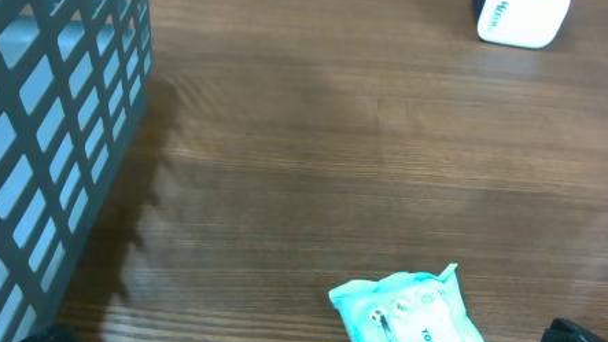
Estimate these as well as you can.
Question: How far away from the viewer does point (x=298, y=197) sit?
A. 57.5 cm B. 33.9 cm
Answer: B.

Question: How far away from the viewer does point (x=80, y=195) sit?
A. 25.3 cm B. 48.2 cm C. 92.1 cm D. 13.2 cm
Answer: A.

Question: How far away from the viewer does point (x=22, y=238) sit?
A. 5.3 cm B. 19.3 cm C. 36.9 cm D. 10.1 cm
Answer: B.

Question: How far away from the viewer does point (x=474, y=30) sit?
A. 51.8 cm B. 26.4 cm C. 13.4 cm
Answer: A.

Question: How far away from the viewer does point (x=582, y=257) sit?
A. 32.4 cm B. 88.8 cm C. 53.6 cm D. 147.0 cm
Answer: A.

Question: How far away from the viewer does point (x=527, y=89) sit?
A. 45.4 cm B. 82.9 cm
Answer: A.

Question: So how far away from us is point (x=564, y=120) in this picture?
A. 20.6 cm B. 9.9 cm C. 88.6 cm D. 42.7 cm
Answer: D.

